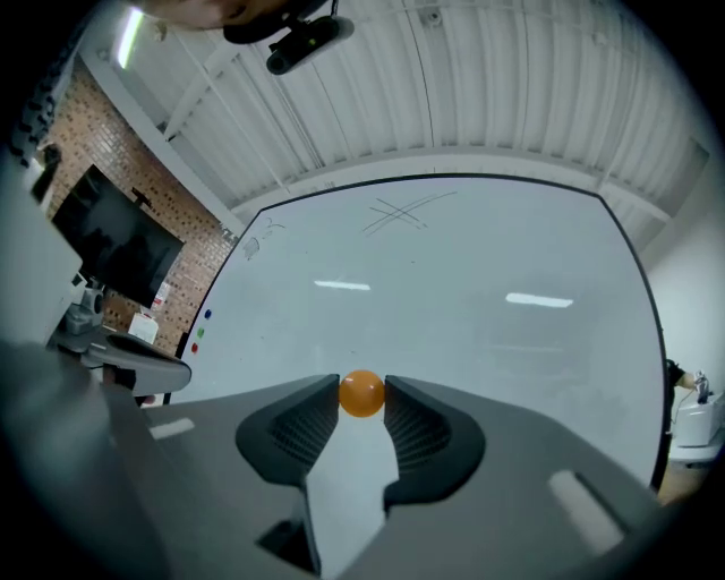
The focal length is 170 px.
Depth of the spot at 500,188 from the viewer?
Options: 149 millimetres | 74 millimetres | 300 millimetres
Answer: 300 millimetres
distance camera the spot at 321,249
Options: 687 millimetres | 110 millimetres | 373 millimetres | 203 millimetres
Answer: 373 millimetres
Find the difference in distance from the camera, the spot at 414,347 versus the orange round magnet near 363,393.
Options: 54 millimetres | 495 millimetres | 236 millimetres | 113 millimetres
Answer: 113 millimetres
